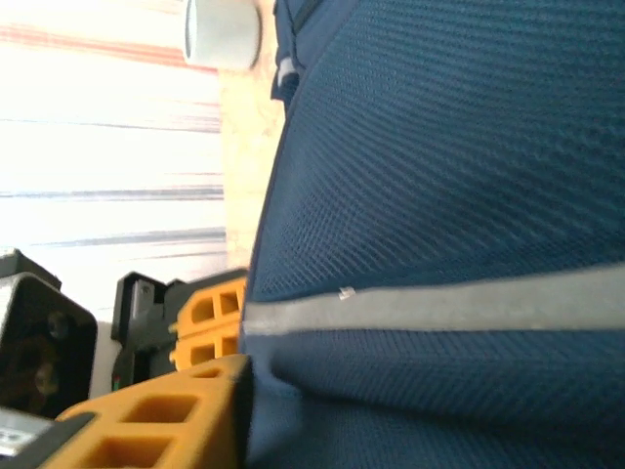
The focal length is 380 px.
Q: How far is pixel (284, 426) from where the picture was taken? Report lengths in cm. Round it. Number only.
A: 8
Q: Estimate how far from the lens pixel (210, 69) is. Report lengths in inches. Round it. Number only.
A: 26
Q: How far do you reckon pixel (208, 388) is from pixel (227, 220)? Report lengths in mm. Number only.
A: 551
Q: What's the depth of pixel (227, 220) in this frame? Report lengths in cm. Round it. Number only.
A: 61
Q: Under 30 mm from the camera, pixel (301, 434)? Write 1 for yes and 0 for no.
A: 0
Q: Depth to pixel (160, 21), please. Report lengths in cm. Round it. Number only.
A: 63
